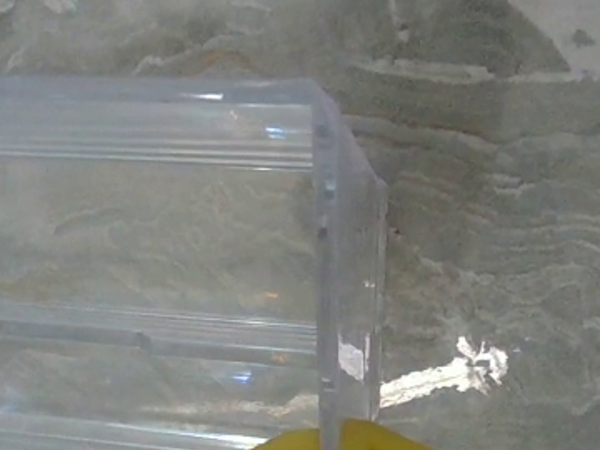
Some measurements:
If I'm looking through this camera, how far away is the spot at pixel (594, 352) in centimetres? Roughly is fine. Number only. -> 13
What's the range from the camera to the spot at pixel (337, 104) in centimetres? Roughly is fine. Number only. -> 13
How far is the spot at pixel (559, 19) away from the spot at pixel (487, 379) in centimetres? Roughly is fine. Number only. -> 7
